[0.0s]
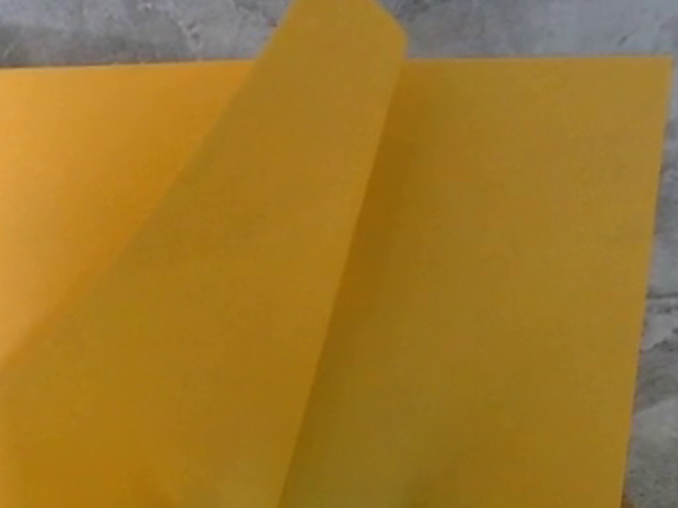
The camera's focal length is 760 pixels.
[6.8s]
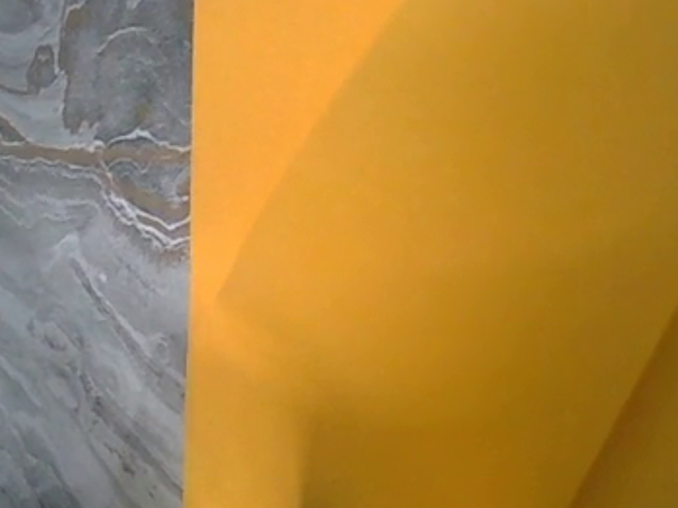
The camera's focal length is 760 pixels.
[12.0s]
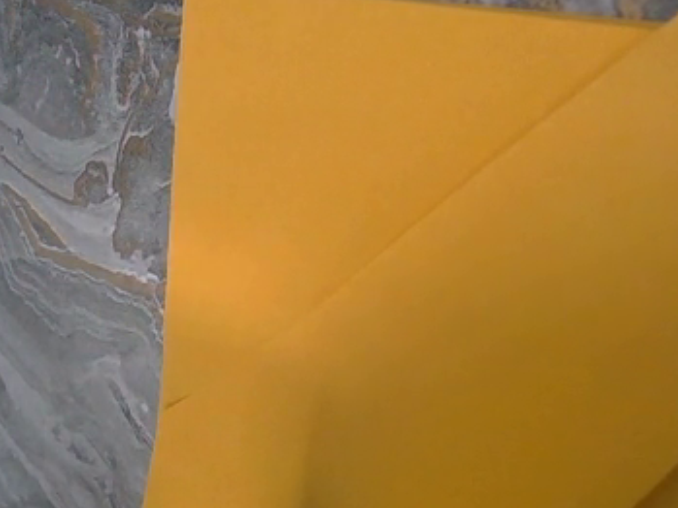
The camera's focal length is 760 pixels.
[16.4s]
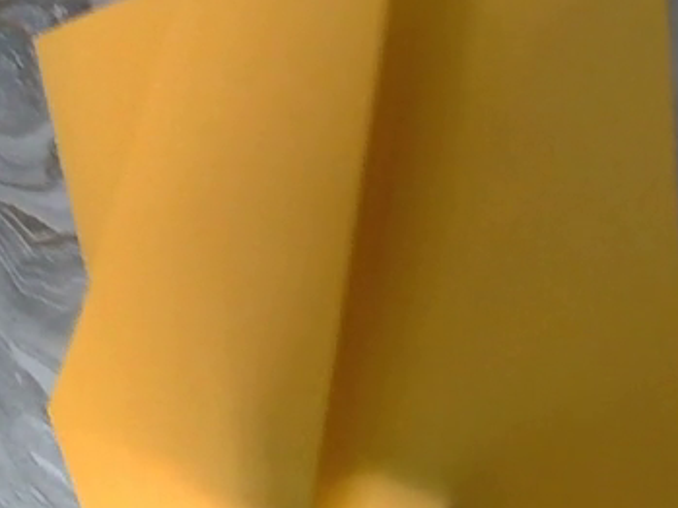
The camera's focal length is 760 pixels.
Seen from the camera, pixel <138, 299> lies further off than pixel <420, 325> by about twenty-one millimetres.
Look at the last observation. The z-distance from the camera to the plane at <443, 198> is seventy-eight millimetres.
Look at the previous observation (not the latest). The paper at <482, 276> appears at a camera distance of seventy-eight millimetres.
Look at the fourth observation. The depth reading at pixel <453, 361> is eighty-two millimetres.
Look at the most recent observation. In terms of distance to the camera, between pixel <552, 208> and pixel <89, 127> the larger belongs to pixel <89, 127>.
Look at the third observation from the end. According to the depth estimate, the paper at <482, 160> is seventy-two millimetres from the camera.
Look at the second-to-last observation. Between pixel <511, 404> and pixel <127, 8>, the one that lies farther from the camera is pixel <127, 8>.
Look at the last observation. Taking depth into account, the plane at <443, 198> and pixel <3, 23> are ninety-three millimetres apart.
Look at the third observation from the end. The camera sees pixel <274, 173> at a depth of eighty-eight millimetres.
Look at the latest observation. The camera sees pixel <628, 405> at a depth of seventy-four millimetres.
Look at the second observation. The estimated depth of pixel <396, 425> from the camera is eighty-two millimetres.
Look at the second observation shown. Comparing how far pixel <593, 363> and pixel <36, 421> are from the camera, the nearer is pixel <593, 363>.
